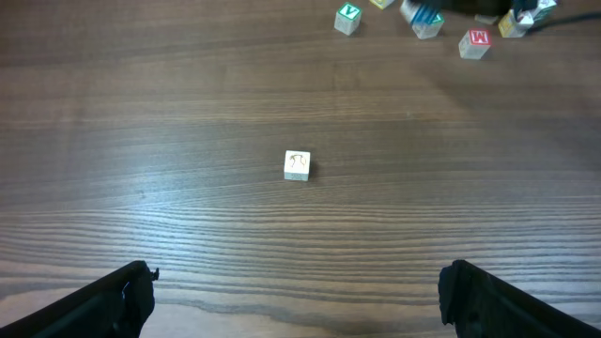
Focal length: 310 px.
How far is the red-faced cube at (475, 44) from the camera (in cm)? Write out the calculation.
True span ≈ 4.2 cm
Edges: (475, 29), (475, 58)
Span in pixels = 58 − 29 = 29 px
Depth = focal length × true span ÷ span in pixels = 310 × 4.2 ÷ 29 = 44.9 cm
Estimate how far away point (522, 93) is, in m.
0.452
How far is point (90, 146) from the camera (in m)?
0.412
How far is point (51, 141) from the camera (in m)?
0.415
